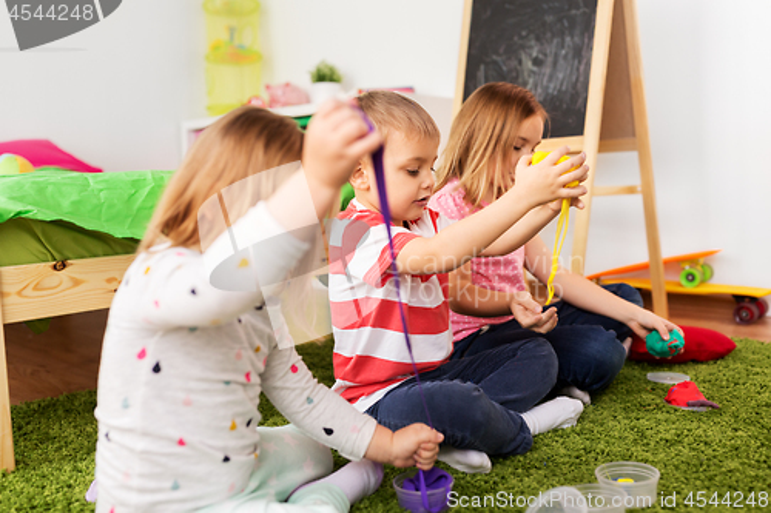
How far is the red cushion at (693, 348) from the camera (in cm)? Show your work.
Edges: (630, 350), (735, 343)
Real size ≈ 23.4 cm
Size in the image = √((735 - 630)² + (350 - 343)²) = 105 px
Focal length ≈ 630 px
Depth = focal length · real size / size in the image = 630 · 23.4 / 105 = 140.4 cm
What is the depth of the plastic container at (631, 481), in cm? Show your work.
Edges: (595, 476), (660, 476)
Real size ≈ 8.0 cm
Size in the image = 660 - 595 = 65 px
Depth = focal length · real size / size in the image = 630 · 8.0 / 65 = 77.5 cm
